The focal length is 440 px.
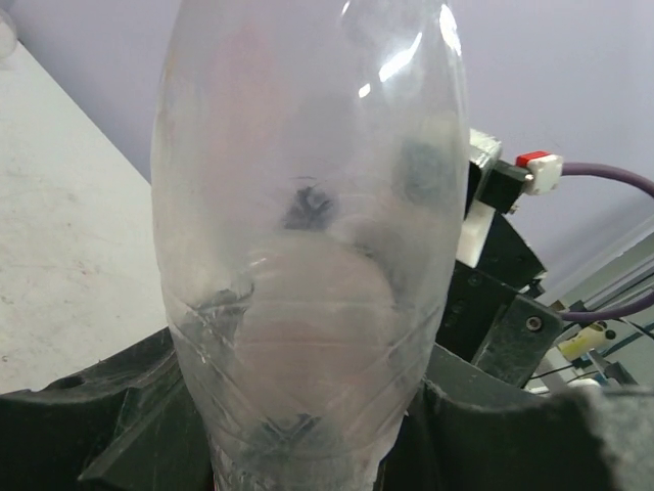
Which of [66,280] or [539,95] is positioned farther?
[539,95]

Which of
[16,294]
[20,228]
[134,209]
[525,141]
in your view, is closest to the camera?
[16,294]

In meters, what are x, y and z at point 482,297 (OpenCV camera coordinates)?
(0.074, 0.025, 0.212)

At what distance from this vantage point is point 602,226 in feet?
2.54

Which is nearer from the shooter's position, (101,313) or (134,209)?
(101,313)

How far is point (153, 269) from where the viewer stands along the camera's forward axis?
614 mm

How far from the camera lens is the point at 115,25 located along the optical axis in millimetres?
741

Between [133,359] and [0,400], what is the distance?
1.80 inches

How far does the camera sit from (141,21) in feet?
2.40

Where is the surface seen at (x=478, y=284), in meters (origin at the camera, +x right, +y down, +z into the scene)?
(0.072, 0.019, 0.213)

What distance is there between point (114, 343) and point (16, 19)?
661 mm

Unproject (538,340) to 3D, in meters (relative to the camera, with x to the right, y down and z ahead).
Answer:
(0.092, 0.041, 0.195)

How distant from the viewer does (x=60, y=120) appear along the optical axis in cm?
66.9

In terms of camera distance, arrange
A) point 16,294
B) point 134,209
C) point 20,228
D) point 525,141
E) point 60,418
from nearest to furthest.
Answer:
point 60,418
point 16,294
point 20,228
point 134,209
point 525,141

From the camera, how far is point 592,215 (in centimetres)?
76.7

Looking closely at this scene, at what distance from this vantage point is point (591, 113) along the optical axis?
2.331ft

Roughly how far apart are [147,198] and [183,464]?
689 millimetres

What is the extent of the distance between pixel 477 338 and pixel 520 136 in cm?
61.4

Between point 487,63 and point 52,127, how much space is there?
0.67m

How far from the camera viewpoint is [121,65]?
0.76m

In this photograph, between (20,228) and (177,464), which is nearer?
(177,464)

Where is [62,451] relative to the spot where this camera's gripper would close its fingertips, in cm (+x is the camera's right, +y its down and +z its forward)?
(-2.3, 0.6, -9.7)

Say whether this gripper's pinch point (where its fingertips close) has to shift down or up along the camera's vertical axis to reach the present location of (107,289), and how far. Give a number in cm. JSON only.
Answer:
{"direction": "down", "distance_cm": 3.5}

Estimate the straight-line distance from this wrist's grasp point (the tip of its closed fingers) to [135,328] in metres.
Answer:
0.44

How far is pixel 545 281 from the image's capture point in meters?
0.81

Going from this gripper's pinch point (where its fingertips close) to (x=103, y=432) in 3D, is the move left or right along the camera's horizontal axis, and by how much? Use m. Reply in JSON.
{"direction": "left", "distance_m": 0.020}

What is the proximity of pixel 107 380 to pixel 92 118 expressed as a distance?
2.791 feet
